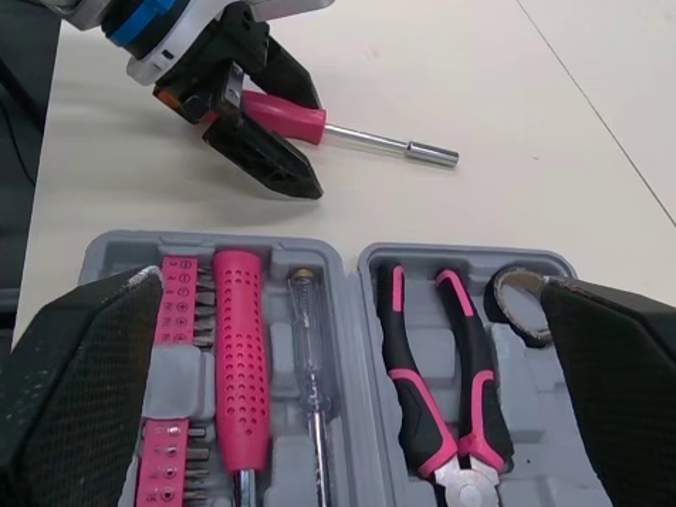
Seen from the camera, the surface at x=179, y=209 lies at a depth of 29 cm.
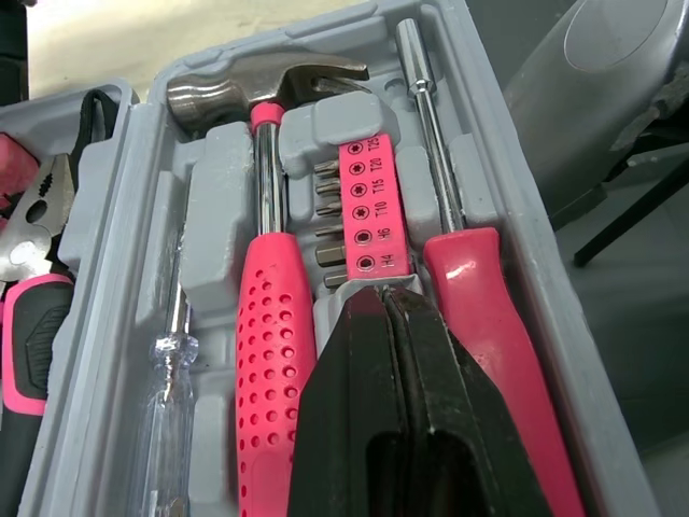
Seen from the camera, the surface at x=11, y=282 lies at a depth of 13 cm.
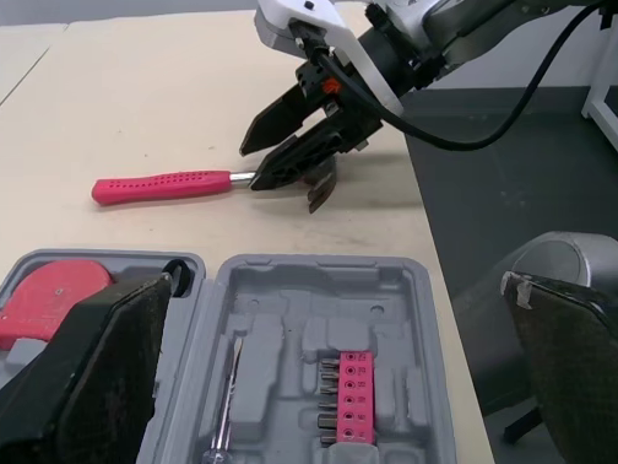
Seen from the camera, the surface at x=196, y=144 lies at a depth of 40 cm.
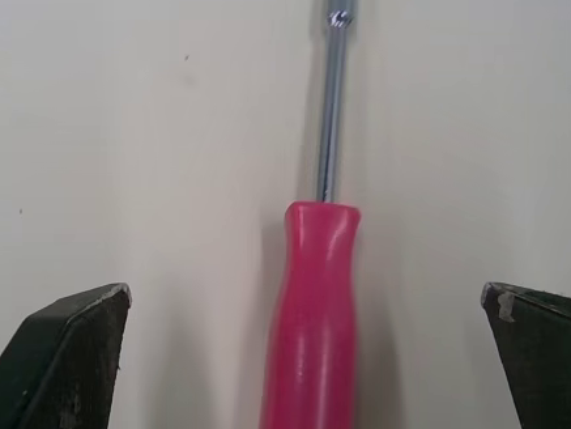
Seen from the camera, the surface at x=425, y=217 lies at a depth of 13 cm.
